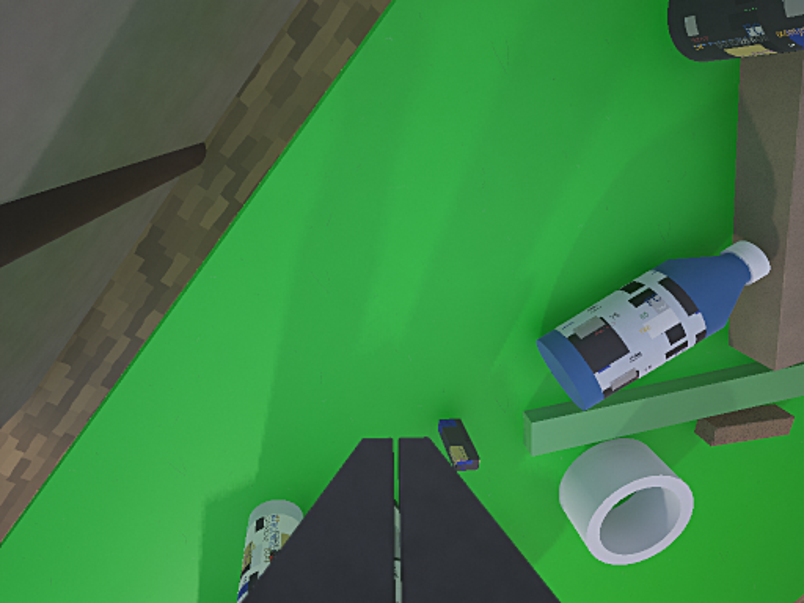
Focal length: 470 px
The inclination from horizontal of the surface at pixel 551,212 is 0 deg.
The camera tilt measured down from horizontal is 66 deg.
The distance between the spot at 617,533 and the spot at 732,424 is 6 inches.
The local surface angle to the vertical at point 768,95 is 0 deg.
